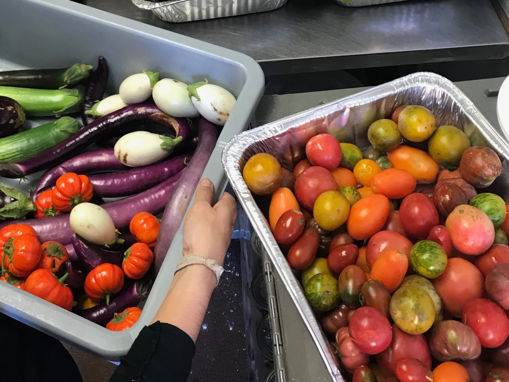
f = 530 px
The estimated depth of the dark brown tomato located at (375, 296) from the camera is 50 cm.
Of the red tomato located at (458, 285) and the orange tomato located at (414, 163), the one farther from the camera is the orange tomato.
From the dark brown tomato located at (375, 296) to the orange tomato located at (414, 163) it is 18 cm.
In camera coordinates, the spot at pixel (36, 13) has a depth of 82 cm.
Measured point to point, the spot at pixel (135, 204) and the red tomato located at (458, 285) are 41 cm apart.
